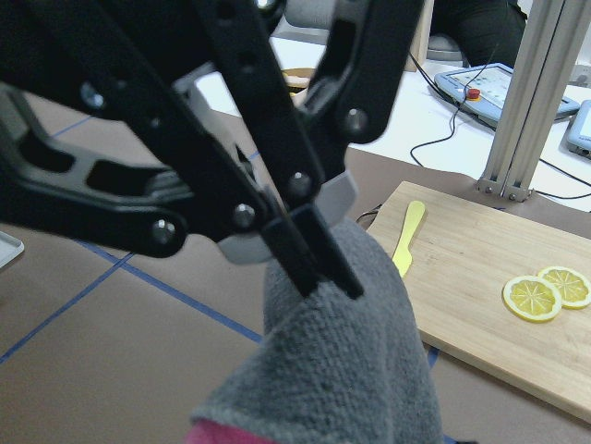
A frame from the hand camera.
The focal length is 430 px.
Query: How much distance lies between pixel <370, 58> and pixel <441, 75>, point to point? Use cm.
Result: Looks like 116.0 cm.
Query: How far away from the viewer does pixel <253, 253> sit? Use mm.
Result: 129 mm or so.
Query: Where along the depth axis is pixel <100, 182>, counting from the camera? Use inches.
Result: Maybe 4.7 in.
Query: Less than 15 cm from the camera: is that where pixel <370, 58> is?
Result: Yes
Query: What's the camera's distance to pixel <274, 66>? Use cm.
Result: Estimated at 9.4 cm.
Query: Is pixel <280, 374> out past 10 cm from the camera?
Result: Yes
